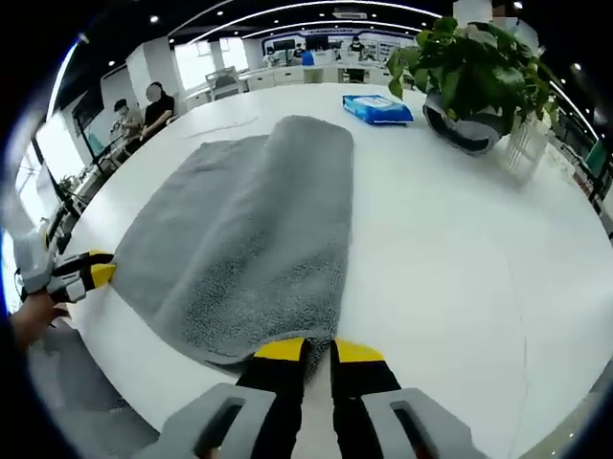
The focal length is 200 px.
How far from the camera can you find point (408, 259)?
0.161 m

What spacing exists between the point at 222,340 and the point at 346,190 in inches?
7.37

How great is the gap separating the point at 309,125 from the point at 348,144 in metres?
0.066

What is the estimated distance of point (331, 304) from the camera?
5.22 inches

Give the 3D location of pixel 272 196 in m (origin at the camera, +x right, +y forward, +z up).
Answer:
(-0.043, 0.194, 0.048)

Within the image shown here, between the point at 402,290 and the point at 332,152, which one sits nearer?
the point at 402,290

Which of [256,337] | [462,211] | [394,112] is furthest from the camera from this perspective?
[394,112]

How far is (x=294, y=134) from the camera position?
10.10 inches

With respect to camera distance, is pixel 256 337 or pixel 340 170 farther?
pixel 340 170

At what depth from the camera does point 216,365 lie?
114mm

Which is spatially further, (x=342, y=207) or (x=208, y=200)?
(x=208, y=200)

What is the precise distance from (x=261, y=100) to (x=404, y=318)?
30.74 inches

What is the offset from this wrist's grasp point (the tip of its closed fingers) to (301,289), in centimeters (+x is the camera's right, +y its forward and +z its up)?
(-2.1, 1.0, 2.4)

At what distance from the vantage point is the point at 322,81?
2424 millimetres

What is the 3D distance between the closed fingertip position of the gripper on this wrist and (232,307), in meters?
0.072

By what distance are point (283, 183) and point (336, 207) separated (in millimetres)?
63

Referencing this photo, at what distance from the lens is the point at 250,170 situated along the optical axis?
0.802ft

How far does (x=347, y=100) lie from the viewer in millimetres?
395

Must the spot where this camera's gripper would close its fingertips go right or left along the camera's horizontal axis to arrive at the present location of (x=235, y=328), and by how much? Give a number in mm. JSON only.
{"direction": "left", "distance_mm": 67}

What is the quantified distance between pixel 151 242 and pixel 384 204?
0.283 meters

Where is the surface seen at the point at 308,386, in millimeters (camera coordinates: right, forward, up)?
(-4, 109, -94)

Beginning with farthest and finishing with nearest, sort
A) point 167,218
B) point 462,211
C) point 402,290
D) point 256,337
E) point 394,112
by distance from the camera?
point 394,112 > point 167,218 > point 462,211 > point 402,290 > point 256,337

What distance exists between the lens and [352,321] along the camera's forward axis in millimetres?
135

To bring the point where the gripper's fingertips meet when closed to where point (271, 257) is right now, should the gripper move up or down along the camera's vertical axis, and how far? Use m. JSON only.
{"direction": "up", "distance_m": 0.045}

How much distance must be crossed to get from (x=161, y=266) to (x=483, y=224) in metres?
0.367

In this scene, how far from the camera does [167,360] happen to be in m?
0.119

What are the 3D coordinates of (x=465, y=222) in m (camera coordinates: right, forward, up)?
(0.167, 0.179, 0.025)
